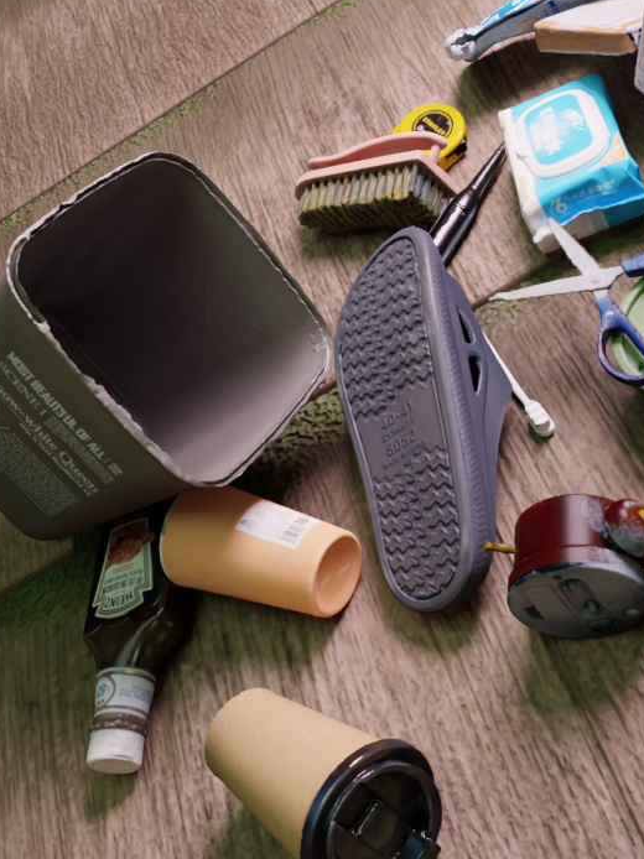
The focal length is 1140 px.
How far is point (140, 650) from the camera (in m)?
0.78
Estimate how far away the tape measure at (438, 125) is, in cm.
96.4
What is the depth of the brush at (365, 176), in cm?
94.0
